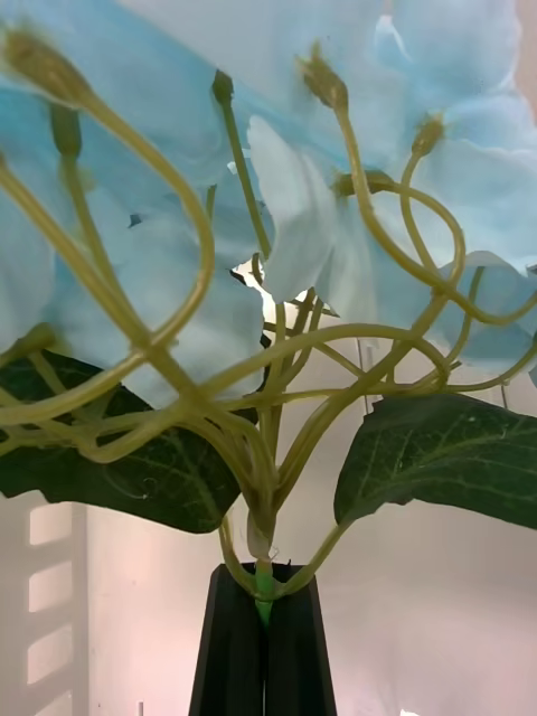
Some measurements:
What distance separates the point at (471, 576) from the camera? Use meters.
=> ~0.158 m
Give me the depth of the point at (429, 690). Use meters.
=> ~0.155 m
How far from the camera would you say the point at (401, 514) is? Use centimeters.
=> ~16.9 cm
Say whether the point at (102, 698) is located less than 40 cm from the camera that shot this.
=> Yes
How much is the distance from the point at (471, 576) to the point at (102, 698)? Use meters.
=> ~0.157 m
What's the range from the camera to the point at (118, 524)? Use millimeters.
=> ~201 mm
